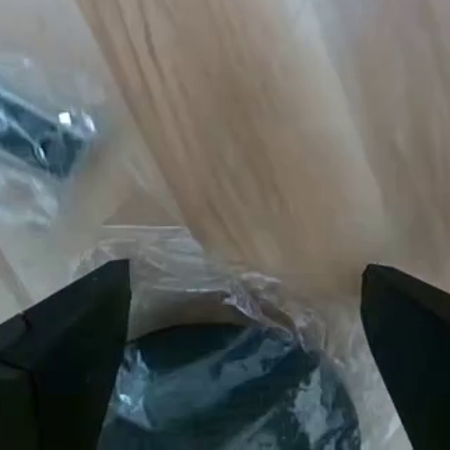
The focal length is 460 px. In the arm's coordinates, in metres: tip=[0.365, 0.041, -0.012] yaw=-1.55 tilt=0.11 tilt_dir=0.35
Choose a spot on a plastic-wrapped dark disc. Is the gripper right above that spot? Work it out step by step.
Plastic-wrapped dark disc: pixel (222, 386)
Going straight down, the gripper lands at: (247, 278)
Error right in the image: about -0.006 m
Error up in the image: about -0.026 m
Image right, in the arm's axes = (cos(yaw), sin(yaw)) = (cos(-1.55), sin(-1.55)) = (0.021, -1.000)
Image up, in the arm's axes = (-sin(yaw), cos(yaw)) = (1.000, 0.021)
Move = error right * image right + error up * image up = -0.006 * (0.021, -1.000) + (-0.026) * (1.000, 0.021) = (-0.026, 0.005) m
Target = tip + move = (0.365, 0.041) + (-0.026, 0.005) = (0.339, 0.046) m
Distance to move = sqrt((-0.026)^2 + 0.005^2) = 0.026 m
Lined up (within 0.02 m)? 0.026 >= 0.02, so no
